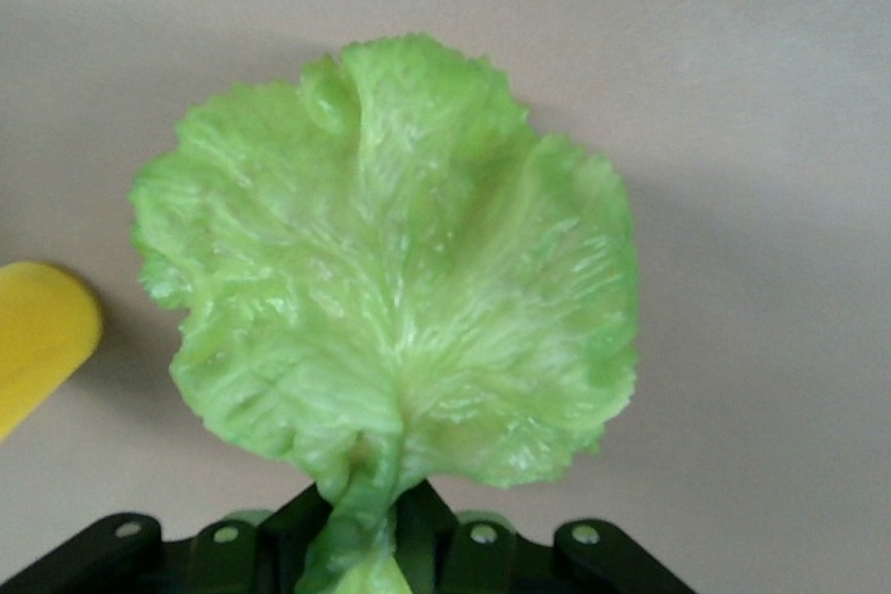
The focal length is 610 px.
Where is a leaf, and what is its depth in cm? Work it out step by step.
Pixel: (393, 267)
Opposite edges: (193, 412), (632, 251)
Apparent size = √((632 - 193)² + (412 - 251)²) = 468 px
True size ≈ 10.3 cm
Depth = focal length · true size / apparent size = 610 · 10.3 / 468 = 13.4 cm
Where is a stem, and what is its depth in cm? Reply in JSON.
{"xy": [357, 517], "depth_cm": 13.1}
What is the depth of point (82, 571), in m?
0.093
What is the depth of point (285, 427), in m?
0.129
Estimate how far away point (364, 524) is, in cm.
13.1
